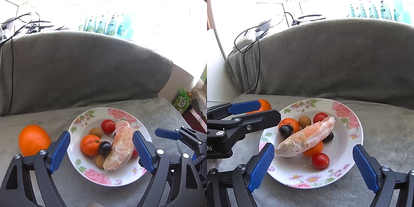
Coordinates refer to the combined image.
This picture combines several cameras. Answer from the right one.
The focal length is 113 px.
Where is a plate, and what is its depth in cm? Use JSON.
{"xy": [339, 174], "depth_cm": 12.3}
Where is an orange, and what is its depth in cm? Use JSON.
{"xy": [265, 105], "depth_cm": 24.8}
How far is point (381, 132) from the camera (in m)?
0.18
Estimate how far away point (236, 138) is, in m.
0.07
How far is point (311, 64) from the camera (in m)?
0.26
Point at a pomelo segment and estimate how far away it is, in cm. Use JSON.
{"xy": [306, 137], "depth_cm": 14.0}
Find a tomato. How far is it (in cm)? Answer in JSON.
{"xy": [320, 161], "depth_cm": 14.5}
